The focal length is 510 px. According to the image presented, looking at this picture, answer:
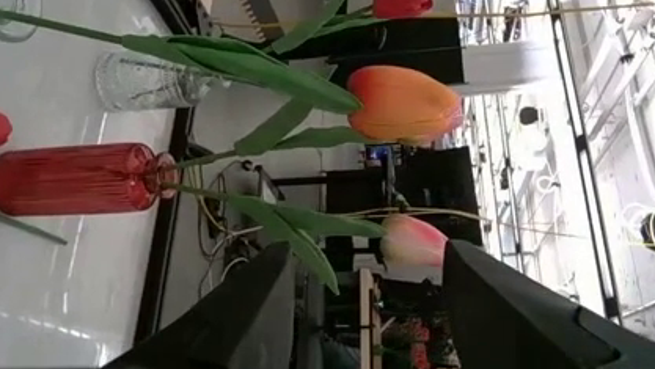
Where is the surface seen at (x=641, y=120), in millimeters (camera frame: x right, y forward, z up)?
(2150, 3465, 442)

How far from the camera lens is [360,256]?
127.98 inches

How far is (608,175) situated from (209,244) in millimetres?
2977

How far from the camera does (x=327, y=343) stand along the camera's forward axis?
3.049 metres

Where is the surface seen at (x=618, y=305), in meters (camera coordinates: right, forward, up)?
(2.003, 3.502, -0.833)

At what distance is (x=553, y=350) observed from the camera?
0.067 m

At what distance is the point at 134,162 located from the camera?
36.2 centimetres

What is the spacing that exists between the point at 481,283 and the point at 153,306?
1.797ft

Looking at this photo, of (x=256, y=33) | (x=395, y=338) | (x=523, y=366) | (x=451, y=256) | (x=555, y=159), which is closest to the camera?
(x=523, y=366)

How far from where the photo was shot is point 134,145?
1.220 feet

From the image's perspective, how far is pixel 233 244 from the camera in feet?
9.938

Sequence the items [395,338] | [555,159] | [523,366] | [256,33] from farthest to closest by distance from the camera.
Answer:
[555,159], [256,33], [395,338], [523,366]

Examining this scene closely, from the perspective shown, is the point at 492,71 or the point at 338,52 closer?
the point at 338,52

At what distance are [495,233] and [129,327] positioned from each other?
416.3 cm

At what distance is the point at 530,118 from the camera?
4.432m

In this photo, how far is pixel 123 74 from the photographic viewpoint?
50.9cm

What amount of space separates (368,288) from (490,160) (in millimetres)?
2111

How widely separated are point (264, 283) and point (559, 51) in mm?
4731

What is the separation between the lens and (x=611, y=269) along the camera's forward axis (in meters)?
3.593

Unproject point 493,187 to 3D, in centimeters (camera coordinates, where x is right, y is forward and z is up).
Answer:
(144.8, 442.7, -2.6)

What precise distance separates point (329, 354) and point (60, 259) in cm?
276.9

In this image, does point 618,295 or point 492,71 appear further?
point 492,71

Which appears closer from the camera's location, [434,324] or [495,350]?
[495,350]
